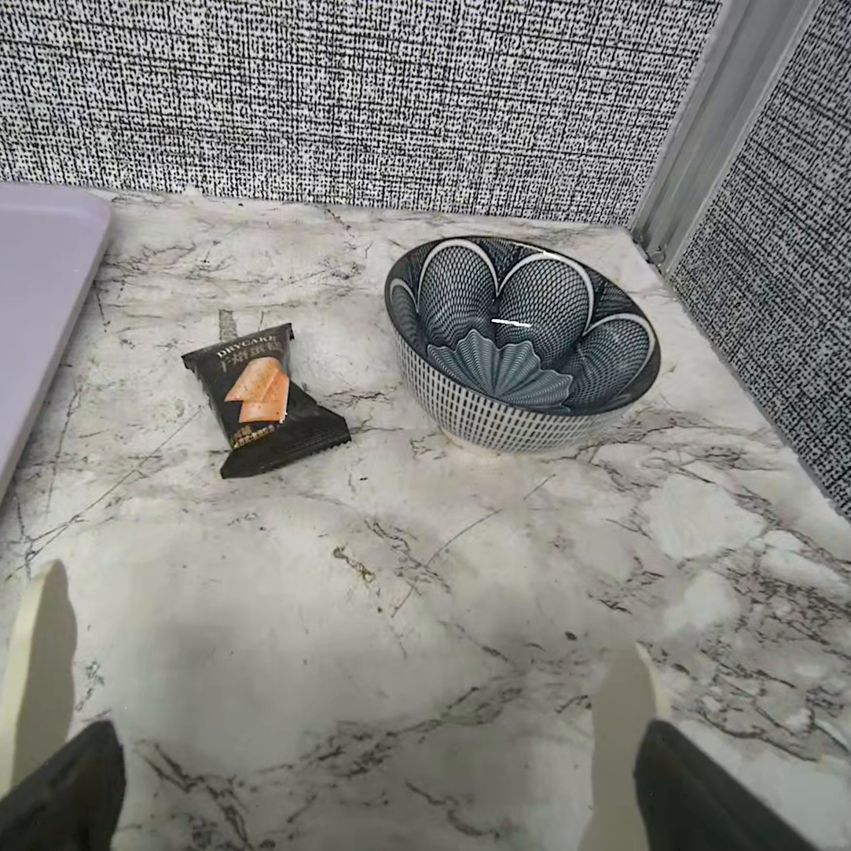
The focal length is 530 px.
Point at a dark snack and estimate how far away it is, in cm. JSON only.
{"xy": [280, 427], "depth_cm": 21.3}
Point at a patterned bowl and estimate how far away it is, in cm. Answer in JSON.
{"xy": [526, 342], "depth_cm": 26.6}
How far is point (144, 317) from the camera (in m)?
0.279
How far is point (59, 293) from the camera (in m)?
0.277
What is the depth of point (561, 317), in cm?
25.7
